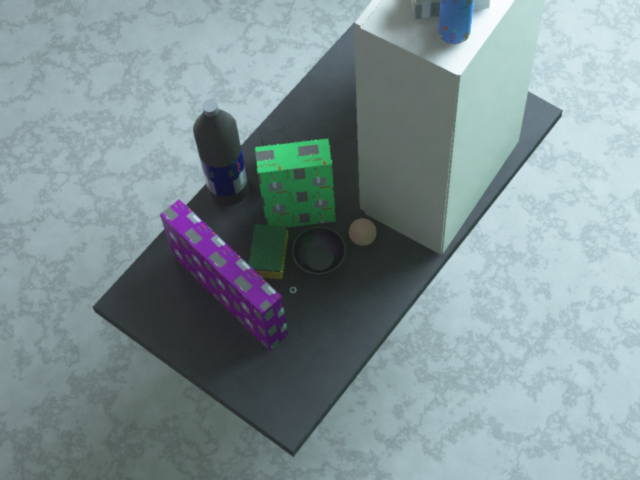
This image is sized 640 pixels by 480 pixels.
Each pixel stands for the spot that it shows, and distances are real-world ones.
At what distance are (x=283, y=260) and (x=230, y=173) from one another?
209 mm

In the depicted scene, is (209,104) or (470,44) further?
(209,104)

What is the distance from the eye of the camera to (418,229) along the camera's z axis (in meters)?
2.403

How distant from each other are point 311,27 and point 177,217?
1.448 metres

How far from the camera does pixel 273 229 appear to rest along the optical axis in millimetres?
2436

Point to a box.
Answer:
[296,183]

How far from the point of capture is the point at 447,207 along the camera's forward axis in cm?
226.6

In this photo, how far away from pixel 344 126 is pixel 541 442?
0.966 metres

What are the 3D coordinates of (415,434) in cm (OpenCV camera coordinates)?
(24.1, 49.0, 295.5)

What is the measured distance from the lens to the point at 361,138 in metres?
2.247

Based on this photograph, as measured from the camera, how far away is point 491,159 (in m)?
2.405

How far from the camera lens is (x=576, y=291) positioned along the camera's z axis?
3123mm

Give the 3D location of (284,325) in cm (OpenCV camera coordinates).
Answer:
(-7.0, 16.9, 231.2)

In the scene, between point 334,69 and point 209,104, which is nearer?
point 209,104

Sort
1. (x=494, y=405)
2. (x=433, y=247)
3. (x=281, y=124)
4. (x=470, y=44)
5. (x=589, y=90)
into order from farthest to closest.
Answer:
1. (x=589, y=90)
2. (x=494, y=405)
3. (x=281, y=124)
4. (x=433, y=247)
5. (x=470, y=44)

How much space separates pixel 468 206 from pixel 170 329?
0.663 metres

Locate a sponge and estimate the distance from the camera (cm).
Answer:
(268,250), 241.3 cm

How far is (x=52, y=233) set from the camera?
328.2 cm

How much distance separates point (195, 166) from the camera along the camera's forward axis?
3.366 metres
